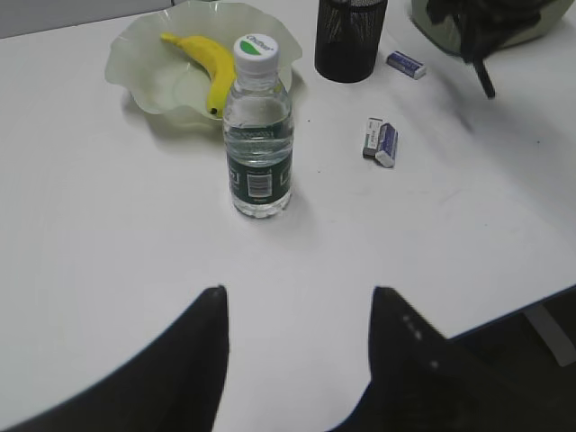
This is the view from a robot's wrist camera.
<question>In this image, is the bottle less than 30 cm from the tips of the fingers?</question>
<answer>yes</answer>
